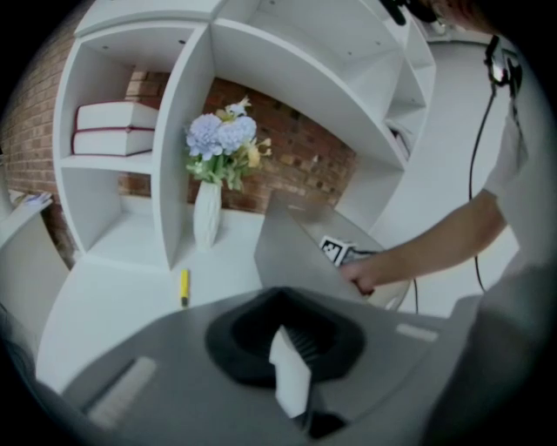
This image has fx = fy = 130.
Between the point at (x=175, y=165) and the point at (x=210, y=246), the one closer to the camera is the point at (x=175, y=165).
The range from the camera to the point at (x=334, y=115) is 300 millimeters.
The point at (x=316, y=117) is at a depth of 367 millimeters.
